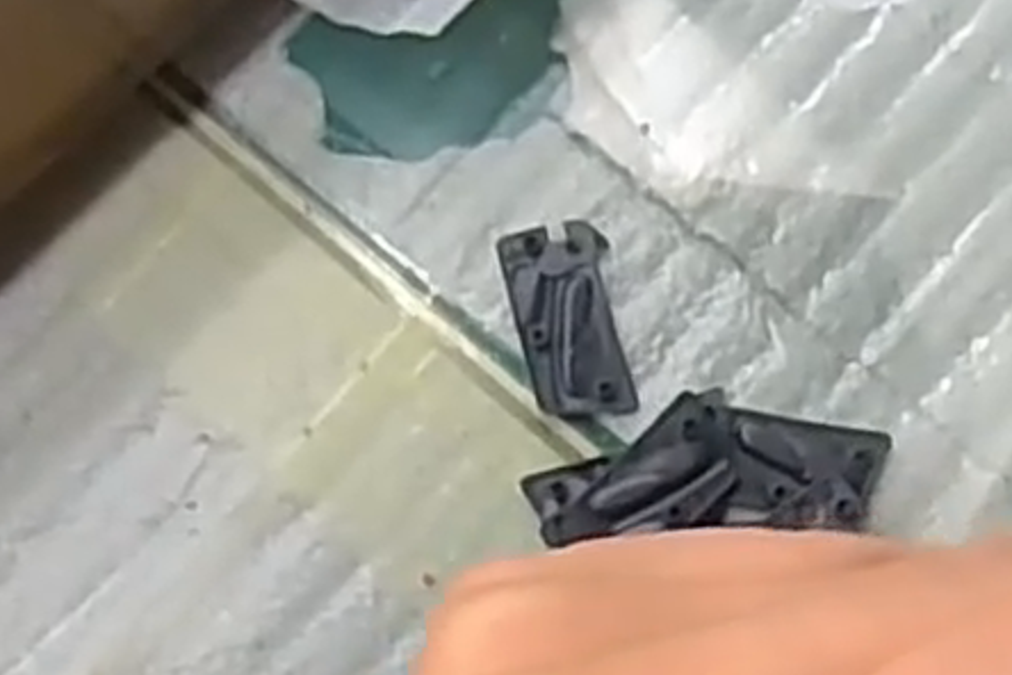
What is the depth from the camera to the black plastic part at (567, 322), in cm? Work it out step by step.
Edges: (542, 225), (582, 424)
Actual span parallel to the image plane ≈ 3.5 cm
Apparent span = √((582 − 542)² + (424 − 225)²) = 203 px
Focal length ≈ 1600 px
Distance from the camera = focal length × actual span / apparent span = 1600 × 3.5 / 203 = 27.6 cm
